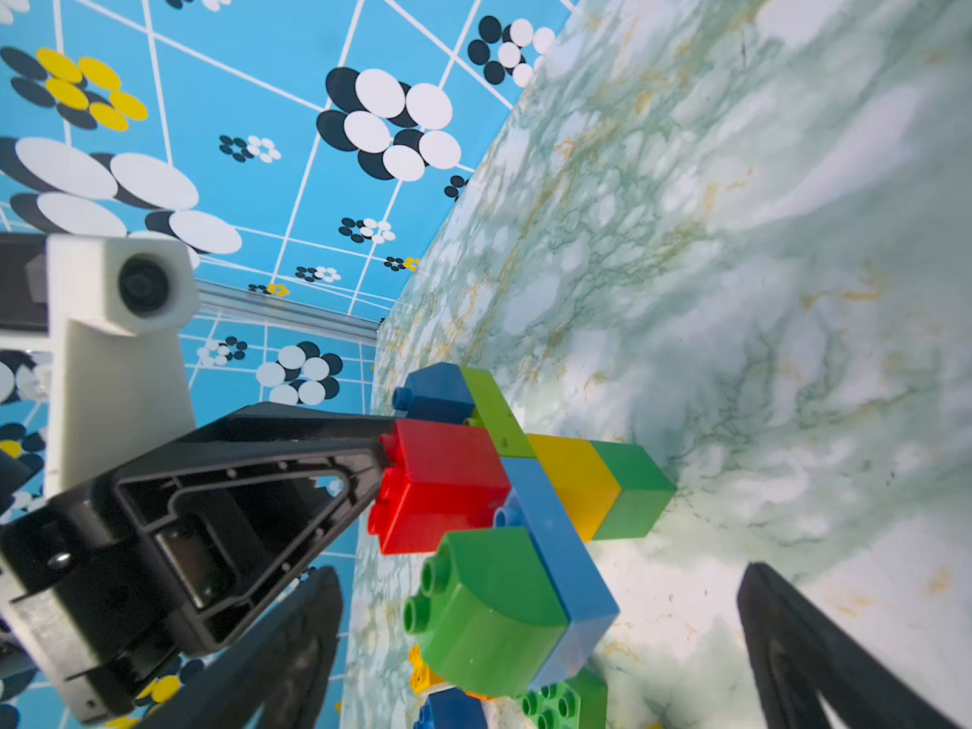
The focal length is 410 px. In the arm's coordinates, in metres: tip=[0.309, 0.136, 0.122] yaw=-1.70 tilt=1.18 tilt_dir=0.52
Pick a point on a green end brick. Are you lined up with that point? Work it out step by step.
Green end brick: at (484, 616)
Where the gripper would land if lowered straight down: (780, 566)
Gap right in the image: about -0.018 m
Gap up in the image: about -0.008 m
Image right, in the arm's axes = (cos(yaw), sin(yaw)) = (cos(-1.70), sin(-1.70)) = (-0.129, -0.992)
Image up, in the arm's axes = (-sin(yaw), cos(yaw)) = (0.992, -0.129)
Move = gap right * image right + gap up * image up = -0.018 * (-0.129, -0.992) + (-0.008) * (0.992, -0.129) = (-0.006, 0.019) m
Goal = tip + move = (0.309, 0.136) + (-0.006, 0.019) = (0.303, 0.155) m
Distance to move = sqrt((-0.006)^2 + 0.019^2) = 0.01992 m
Lined up (within 0.02 m)? 0.01992 < 0.02, so yes
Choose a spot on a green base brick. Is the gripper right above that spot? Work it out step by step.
Green base brick: at (492, 416)
Where the gripper would land if lowered straight down: (780, 566)
Gap right in the image: about -0.070 m
Gap up in the image: about 0.054 m
Image right, in the arm's axes = (cos(yaw), sin(yaw)) = (cos(-1.70), sin(-1.70)) = (-0.129, -0.992)
Image up, in the arm's axes = (-sin(yaw), cos(yaw)) = (0.992, -0.129)
Move = gap right * image right + gap up * image up = -0.070 * (-0.129, -0.992) + 0.054 * (0.992, -0.129) = (0.063, 0.062) m
Goal = tip + move = (0.309, 0.136) + (0.063, 0.062) = (0.372, 0.198) m
Distance to move = sqrt(0.063^2 + 0.062^2) = 0.088 m
Lined up (within 0.02 m)? 0.088 >= 0.02, so no
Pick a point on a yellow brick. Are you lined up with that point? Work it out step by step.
Yellow brick: at (585, 484)
Where the gripper would land if lowered straight down: (780, 566)
Gap right in the image: about -0.047 m
Gap up in the image: about 0.027 m
Image right, in the arm's axes = (cos(yaw), sin(yaw)) = (cos(-1.70), sin(-1.70)) = (-0.129, -0.992)
Image up, in the arm's axes = (-sin(yaw), cos(yaw)) = (0.992, -0.129)
Move = gap right * image right + gap up * image up = -0.047 * (-0.129, -0.992) + 0.027 * (0.992, -0.129) = (0.033, 0.043) m
Goal = tip + move = (0.309, 0.136) + (0.033, 0.043) = (0.342, 0.179) m
Distance to move = sqrt(0.033^2 + 0.043^2) = 0.054 m
Lined up (within 0.02 m)? 0.054 >= 0.02, so no
